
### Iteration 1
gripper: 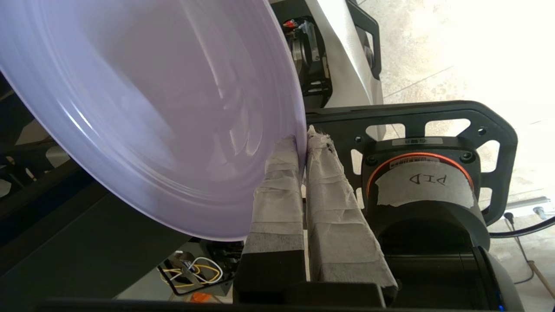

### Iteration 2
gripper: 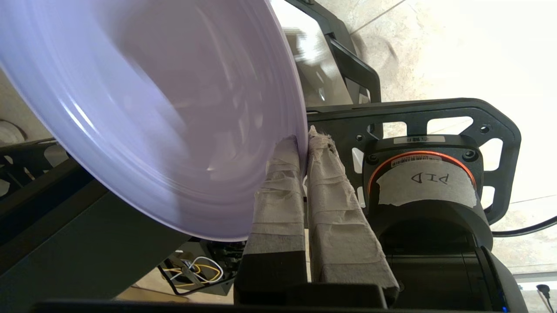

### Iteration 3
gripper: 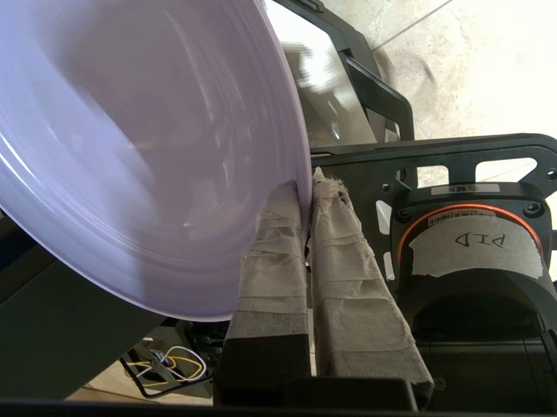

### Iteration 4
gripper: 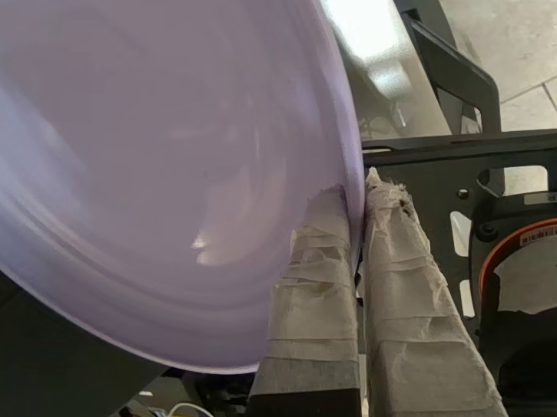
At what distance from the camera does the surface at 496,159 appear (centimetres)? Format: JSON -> {"result_cm": 25.1}
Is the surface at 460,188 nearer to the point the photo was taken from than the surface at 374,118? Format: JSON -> {"result": true}
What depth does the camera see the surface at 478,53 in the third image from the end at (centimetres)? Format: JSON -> {"result_cm": 55.6}
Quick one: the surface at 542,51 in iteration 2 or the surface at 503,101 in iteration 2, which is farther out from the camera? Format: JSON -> {"result": "surface at 503,101 in iteration 2"}
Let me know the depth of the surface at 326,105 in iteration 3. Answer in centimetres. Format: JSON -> {"result_cm": 46.0}
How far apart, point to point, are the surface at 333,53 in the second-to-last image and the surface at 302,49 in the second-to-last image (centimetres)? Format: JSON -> {"result_cm": 3.6}
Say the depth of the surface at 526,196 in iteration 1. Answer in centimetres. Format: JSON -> {"result_cm": 109.0}
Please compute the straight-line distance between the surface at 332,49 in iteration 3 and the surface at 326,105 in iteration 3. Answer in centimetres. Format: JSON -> {"result_cm": 6.4}
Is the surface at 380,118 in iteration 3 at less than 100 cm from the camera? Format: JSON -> {"result": true}
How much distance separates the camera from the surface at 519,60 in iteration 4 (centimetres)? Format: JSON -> {"result_cm": 64.4}
